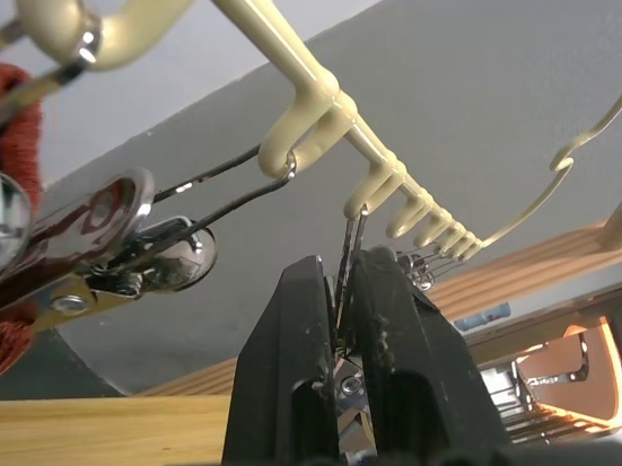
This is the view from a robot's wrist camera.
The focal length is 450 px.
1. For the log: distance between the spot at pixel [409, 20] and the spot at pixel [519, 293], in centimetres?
42.1 centimetres.
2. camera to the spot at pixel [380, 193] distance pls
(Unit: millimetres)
145 millimetres.
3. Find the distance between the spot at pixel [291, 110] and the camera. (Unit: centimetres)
10.9 centimetres.
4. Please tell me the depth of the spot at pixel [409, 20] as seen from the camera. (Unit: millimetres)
647 millimetres.
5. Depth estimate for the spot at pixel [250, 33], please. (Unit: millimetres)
92 millimetres.
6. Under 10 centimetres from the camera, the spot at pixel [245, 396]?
Yes.
